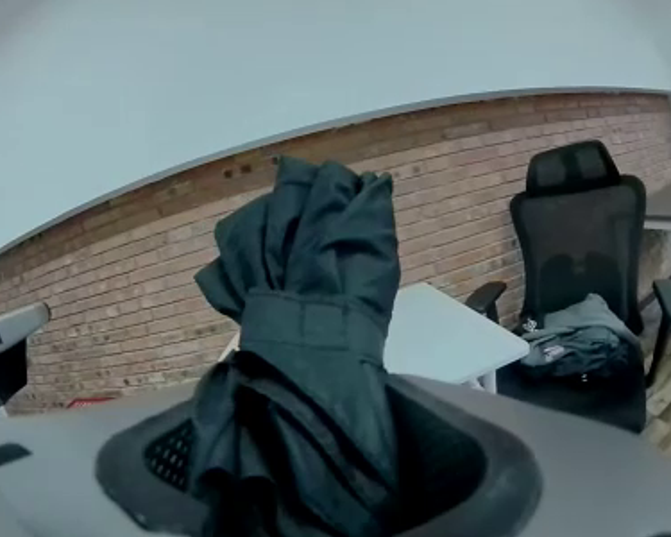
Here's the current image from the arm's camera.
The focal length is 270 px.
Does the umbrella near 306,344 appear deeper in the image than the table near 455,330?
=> No
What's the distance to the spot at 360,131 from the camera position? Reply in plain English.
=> I'd estimate 95.2 centimeters.
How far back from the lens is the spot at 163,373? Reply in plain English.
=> It's roughly 106.1 centimeters from the lens.
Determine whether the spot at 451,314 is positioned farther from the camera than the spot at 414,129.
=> No
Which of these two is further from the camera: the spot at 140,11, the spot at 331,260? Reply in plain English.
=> The spot at 140,11, it's more distant.
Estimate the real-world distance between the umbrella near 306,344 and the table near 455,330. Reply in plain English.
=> Around 65.8 centimeters, point to point.
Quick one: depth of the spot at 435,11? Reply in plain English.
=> It's roughly 76.3 centimeters from the lens.
